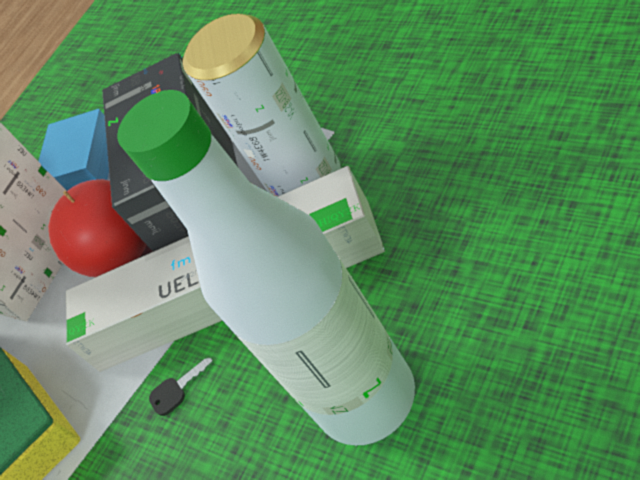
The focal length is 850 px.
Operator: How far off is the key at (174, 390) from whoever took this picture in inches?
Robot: I'd say 20.9 inches.
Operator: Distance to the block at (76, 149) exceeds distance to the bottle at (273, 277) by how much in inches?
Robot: About 12.7 inches further away.
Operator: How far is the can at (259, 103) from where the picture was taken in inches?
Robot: Roughly 19.8 inches from the viewpoint.
